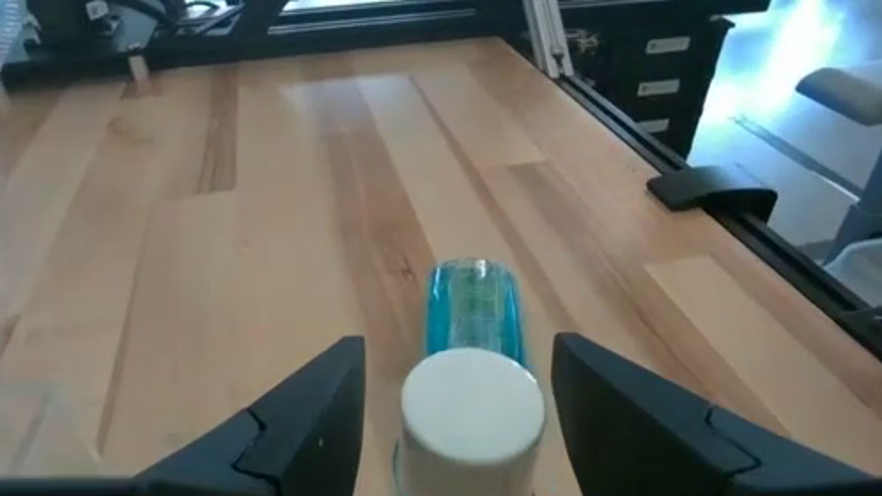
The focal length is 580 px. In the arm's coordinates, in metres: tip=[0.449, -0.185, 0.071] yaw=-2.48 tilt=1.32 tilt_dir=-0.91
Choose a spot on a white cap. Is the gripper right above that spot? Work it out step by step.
White cap: at (470, 417)
Where the gripper would land: below the picture
Offset right in the picture ≈ -0.002 m
Offset up in the picture ≈ -0.022 m, after correcting for the viewing angle (in raw pixels, the point is above the landing spot)
Picture right, in the arm's axes = (cos(yaw), sin(yaw)) = (cos(-2.48), sin(-2.48)) = (-0.789, -0.614)
Picture up, in the arm's axes = (-sin(yaw), cos(yaw)) = (0.614, -0.789)
Move = offset right · picture right + offset up · picture up = -0.002 · (-0.789, -0.614) + (-0.022) · (0.614, -0.789) = (-0.012, 0.019) m
New position = tip + move = (0.449, -0.185) + (-0.012, 0.019) = (0.437, -0.166) m
Length of the move = √((-0.012)² + 0.019²) = 0.022 m
Lined up (within 0.02 m)? 0.022 ≥ 0.02, so no
